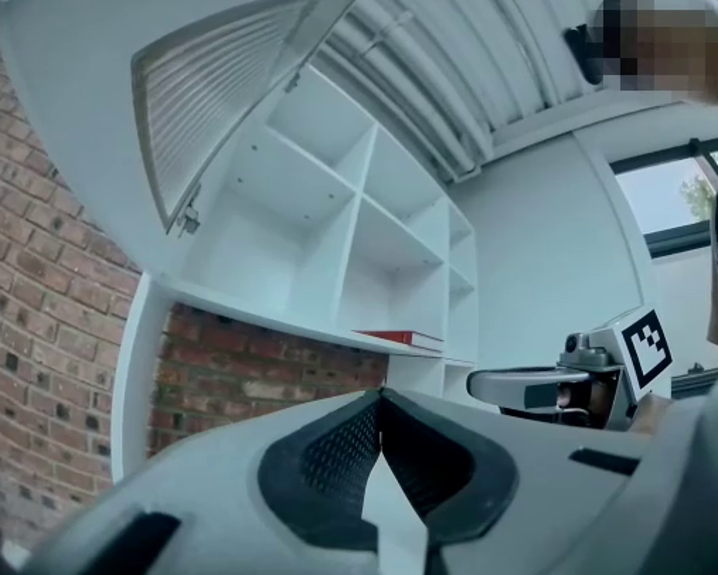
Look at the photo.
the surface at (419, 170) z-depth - 0.71m
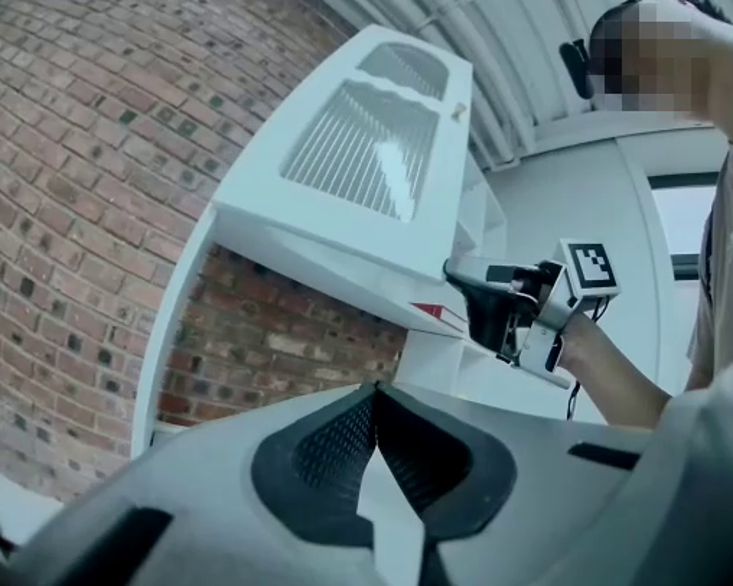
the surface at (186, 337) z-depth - 0.44m
